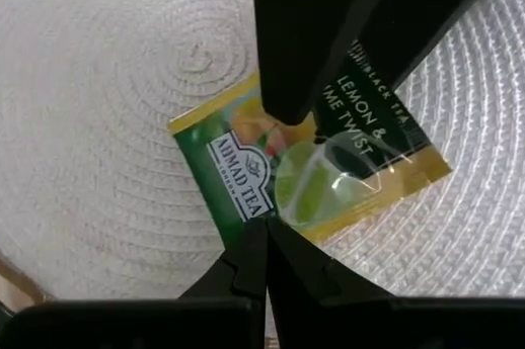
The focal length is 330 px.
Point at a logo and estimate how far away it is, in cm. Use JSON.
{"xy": [239, 159], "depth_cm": 10.7}
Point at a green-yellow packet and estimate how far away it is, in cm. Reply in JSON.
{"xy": [316, 173], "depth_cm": 10.0}
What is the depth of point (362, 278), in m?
0.065
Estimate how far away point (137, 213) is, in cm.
12.0
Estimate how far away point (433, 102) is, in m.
0.123
